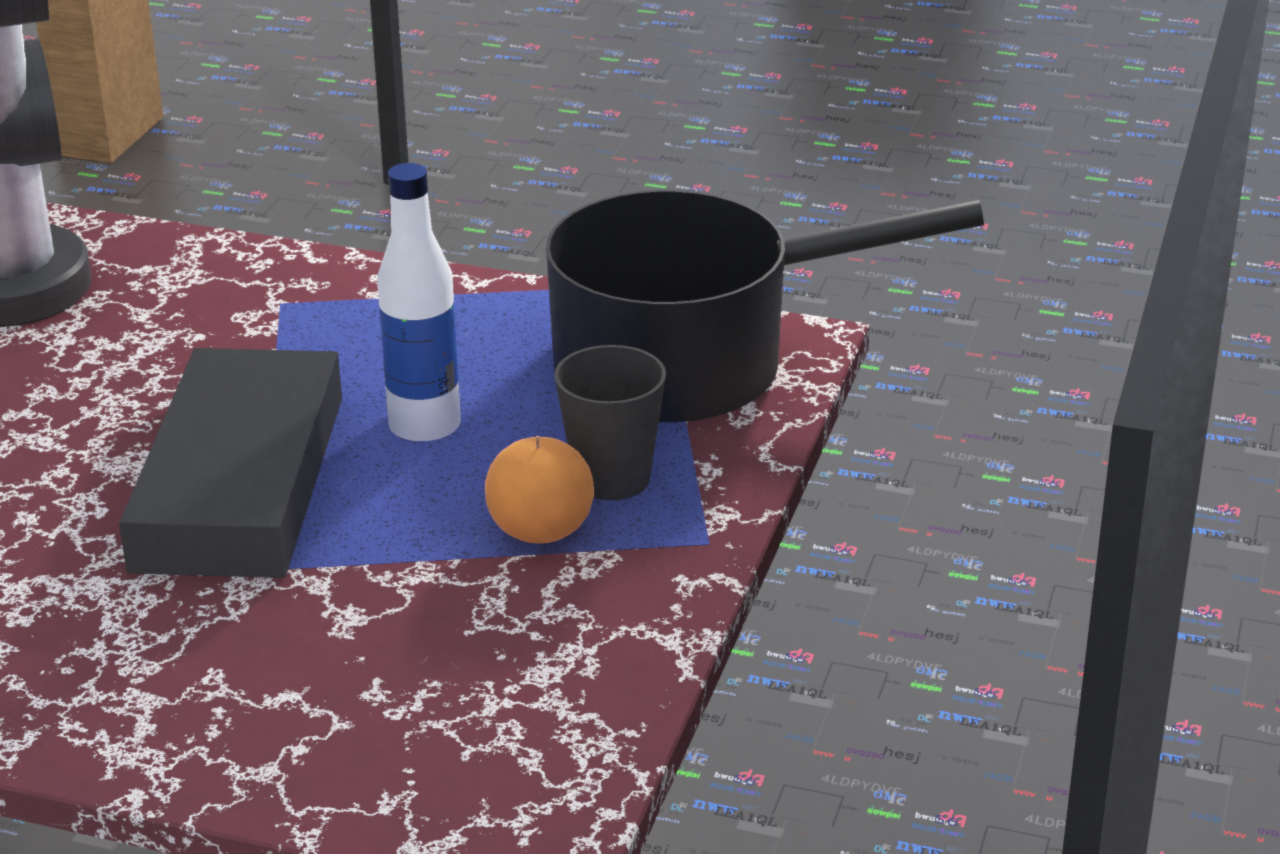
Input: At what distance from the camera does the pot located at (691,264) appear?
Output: Maybe 2.10 m.
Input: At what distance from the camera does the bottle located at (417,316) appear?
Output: Maybe 1.88 m.
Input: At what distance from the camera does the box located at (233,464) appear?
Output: Maybe 1.83 m.
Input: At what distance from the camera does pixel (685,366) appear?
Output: Maybe 1.93 m.
